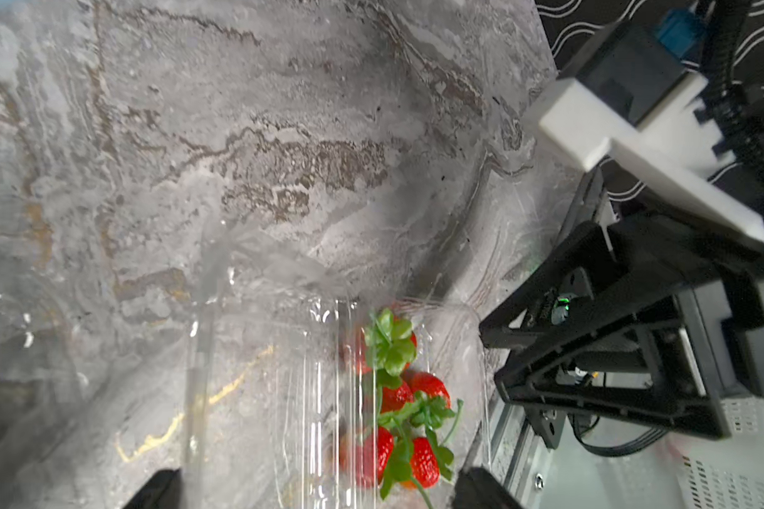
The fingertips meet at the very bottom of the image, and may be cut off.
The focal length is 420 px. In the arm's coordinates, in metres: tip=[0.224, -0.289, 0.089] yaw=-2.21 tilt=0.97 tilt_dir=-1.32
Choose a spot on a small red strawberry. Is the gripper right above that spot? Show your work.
Small red strawberry: pixel (423, 382)
Where the gripper would land: (177, 448)
Offset right in the image: about 0.141 m
Offset up in the image: about 0.018 m
Image right, in the arm's axes = (cos(yaw), sin(yaw)) = (cos(-2.21), sin(-2.21)) = (-0.597, -0.803)
Image up, in the arm's axes = (-sin(yaw), cos(yaw)) = (0.803, -0.597)
Move = offset right * image right + offset up * image up = 0.141 * (-0.597, -0.803) + 0.018 * (0.803, -0.597) = (-0.070, -0.124) m
New position = tip + move = (0.224, -0.289) + (-0.070, -0.124) = (0.154, -0.413) m
Length of the move = sqrt((-0.070)^2 + (-0.124)^2) = 0.142 m
Lined up (within 0.02 m)? 0.142 >= 0.02, so no
